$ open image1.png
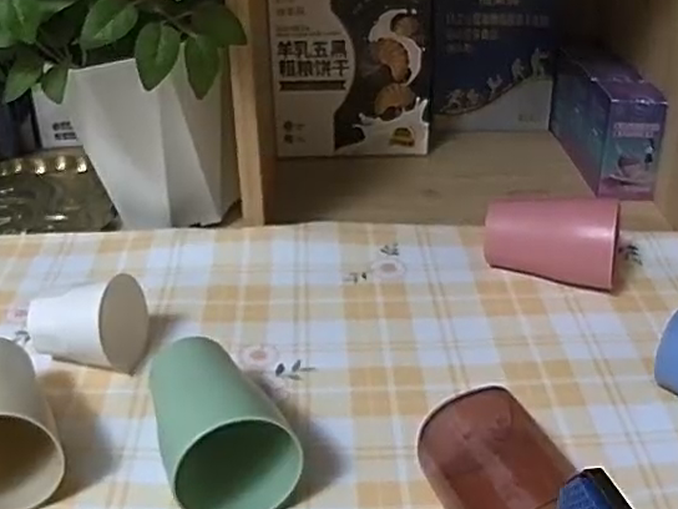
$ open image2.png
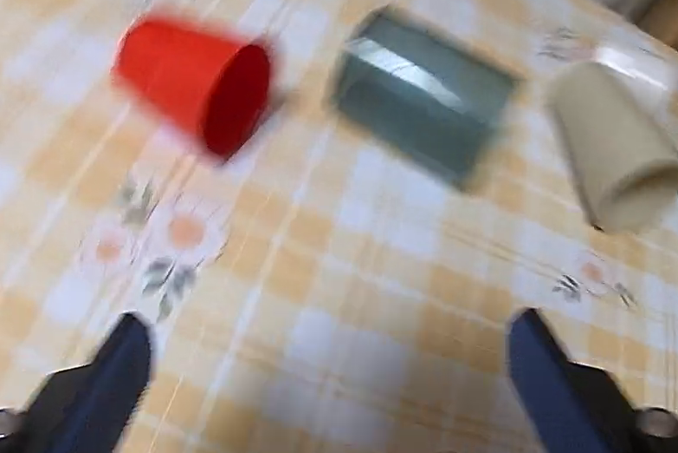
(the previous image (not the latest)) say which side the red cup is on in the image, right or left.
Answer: right
